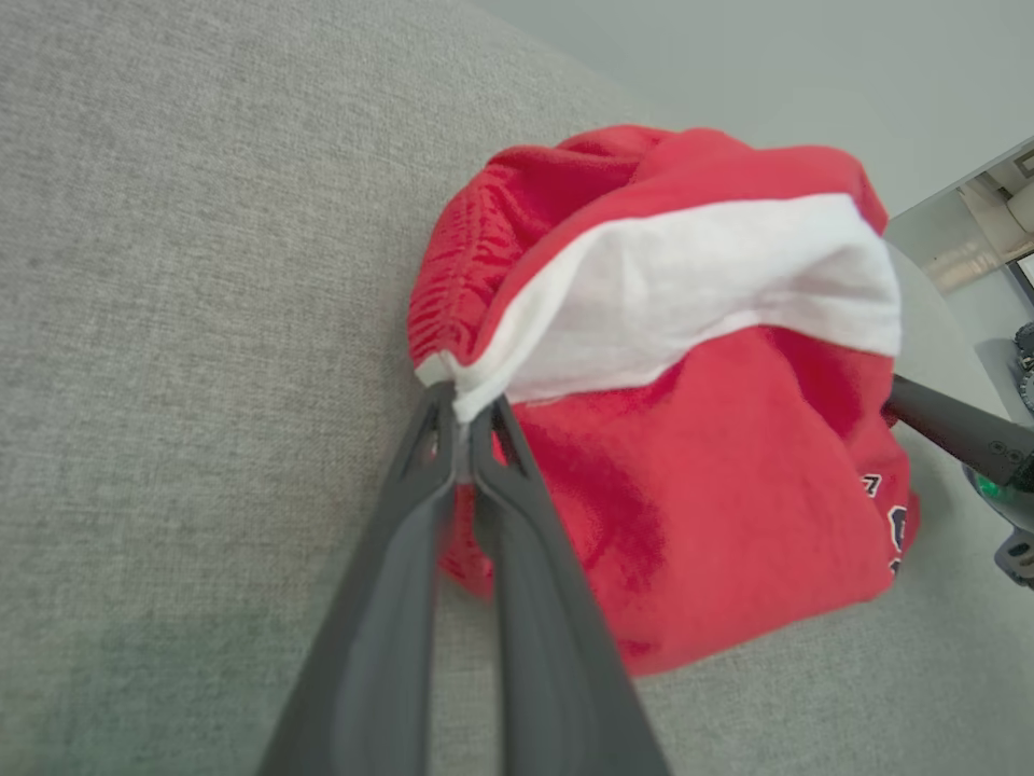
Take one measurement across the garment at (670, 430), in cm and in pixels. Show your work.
Actual size ≈ 12.4 cm
Edges: (623, 126), (706, 654)
Size in pixels = √((706 − 623)² + (654 − 126)²) = 534 px
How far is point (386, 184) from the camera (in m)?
0.164
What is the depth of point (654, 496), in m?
0.103
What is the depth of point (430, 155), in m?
0.182
